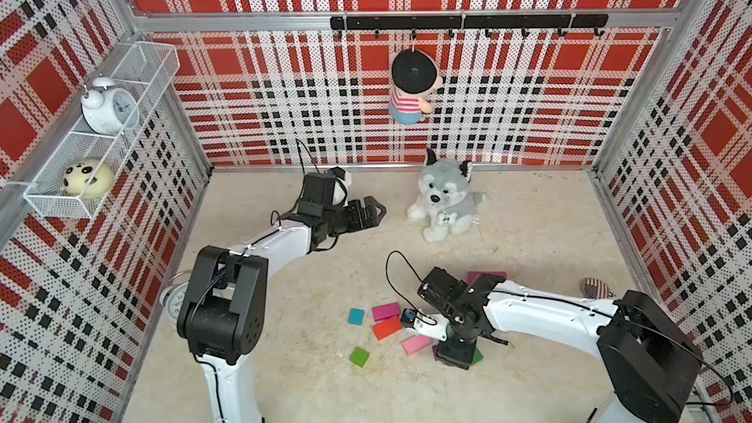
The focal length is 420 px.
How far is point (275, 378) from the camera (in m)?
0.860
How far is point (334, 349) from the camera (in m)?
0.895
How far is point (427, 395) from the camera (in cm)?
83.8
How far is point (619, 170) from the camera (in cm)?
120.2
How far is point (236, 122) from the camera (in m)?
1.164
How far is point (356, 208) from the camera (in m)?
0.886
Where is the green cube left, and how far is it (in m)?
(361, 357), 0.884 m
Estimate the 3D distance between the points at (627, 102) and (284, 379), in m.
1.079
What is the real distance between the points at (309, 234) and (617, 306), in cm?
47.3
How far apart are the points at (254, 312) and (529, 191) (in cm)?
88.8
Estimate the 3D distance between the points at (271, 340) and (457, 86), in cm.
77.0
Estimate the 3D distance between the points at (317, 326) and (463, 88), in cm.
69.9
